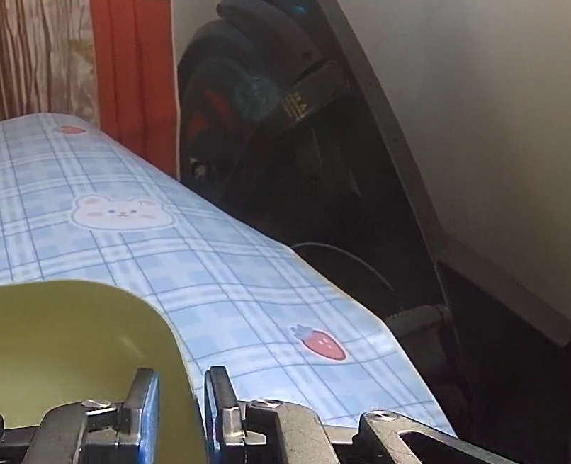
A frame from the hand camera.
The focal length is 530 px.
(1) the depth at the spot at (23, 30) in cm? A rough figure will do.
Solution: 51
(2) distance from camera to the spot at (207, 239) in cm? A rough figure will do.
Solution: 32
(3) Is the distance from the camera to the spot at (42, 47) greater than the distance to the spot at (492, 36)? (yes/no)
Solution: No.
